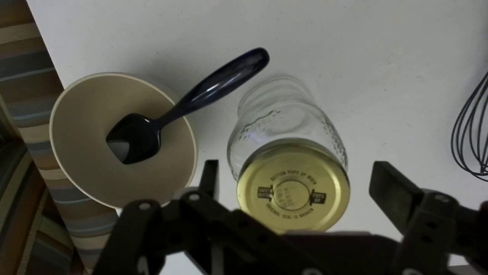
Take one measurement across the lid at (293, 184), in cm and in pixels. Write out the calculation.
True size ≈ 6.2 cm
Endpoints: (237, 188), (348, 182)
Apparent size = √((348 − 237)² + (188 − 182)²) = 111 px
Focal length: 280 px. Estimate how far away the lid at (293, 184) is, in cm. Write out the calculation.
Depth = focal length × true size ÷ apparent size = 280 × 6.2 ÷ 111 = 15.6 cm
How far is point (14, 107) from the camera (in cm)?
40.8
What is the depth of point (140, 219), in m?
0.099
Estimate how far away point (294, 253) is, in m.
0.076
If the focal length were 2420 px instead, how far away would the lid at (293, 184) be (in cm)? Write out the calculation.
Depth = focal length × true size ÷ apparent size = 2420 × 6.2 ÷ 111 = 135.2 cm
